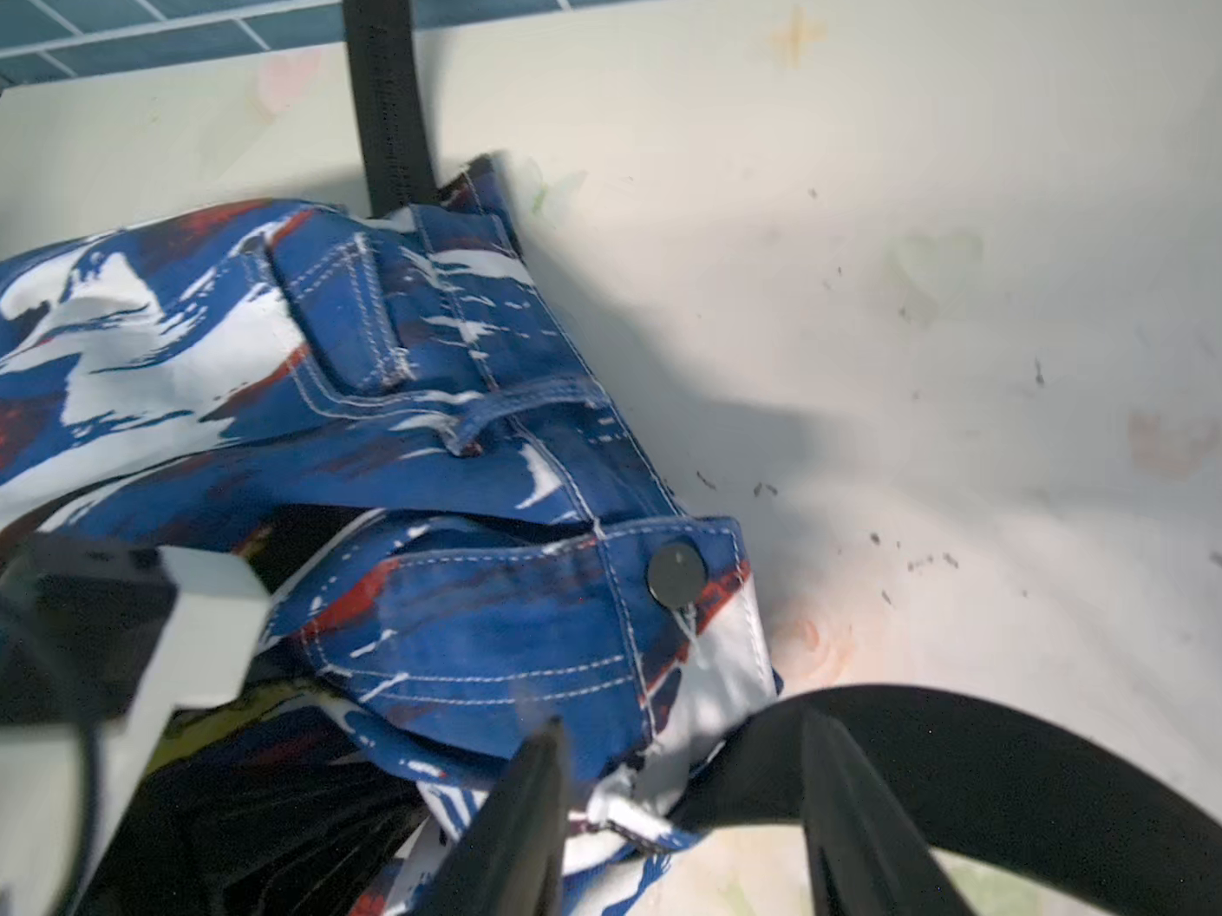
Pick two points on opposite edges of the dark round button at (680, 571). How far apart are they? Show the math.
True size: about 1.6 cm
Edges: (655, 597), (699, 553)
Apparent size = sqrt((699 - 655)^2 + (597 - 553)^2) = 62 px
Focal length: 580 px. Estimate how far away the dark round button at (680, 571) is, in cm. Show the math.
Distance from the camera = focal length * true size / apparent size = 580 * 1.6 / 62 = 15.0 cm
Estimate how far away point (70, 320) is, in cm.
22.6
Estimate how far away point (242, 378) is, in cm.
20.1
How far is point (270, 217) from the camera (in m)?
0.223
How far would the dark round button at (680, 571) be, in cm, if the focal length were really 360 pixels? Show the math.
Distance from the camera = focal length * true size / apparent size = 360 * 1.6 / 62 = 9.3 cm
